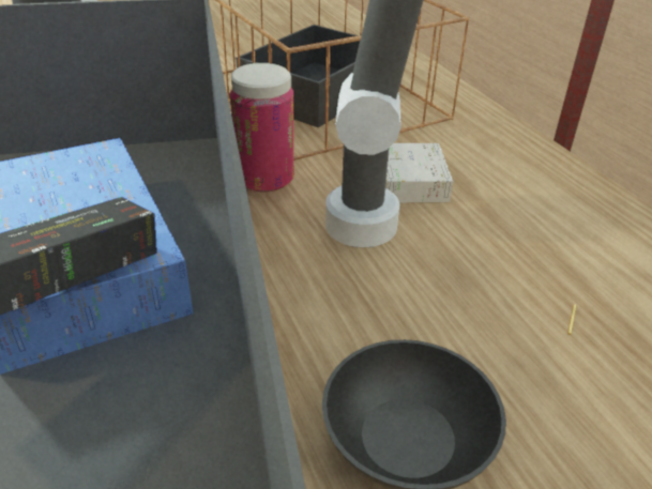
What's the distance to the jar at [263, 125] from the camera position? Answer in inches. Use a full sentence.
The jar at [263, 125] is at a depth of 24.7 inches.
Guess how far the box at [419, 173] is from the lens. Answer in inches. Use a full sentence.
The depth of the box at [419, 173] is 26.2 inches.
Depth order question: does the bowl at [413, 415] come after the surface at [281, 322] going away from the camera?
No.
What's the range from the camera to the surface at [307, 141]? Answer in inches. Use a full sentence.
From the lens, the surface at [307, 141] is about 30.5 inches away.
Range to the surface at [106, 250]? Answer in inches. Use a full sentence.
Relative to the camera, the surface at [106, 250] sits at a depth of 17.7 inches.
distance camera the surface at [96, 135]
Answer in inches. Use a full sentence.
Relative to the camera, the surface at [96, 135] sits at a depth of 29.1 inches.
